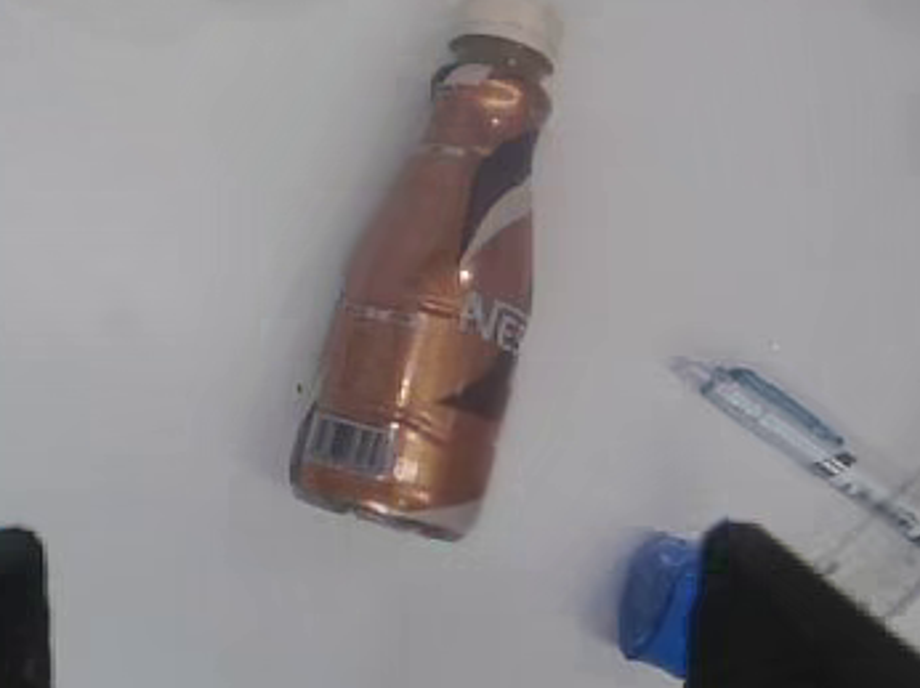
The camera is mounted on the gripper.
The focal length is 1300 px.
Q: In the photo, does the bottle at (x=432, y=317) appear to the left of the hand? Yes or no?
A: no
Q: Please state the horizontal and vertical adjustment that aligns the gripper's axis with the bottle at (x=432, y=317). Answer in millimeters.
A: right by 19 millimeters, down by 68 millimeters
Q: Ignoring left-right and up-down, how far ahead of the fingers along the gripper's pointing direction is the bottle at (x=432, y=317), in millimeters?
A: 233 millimeters
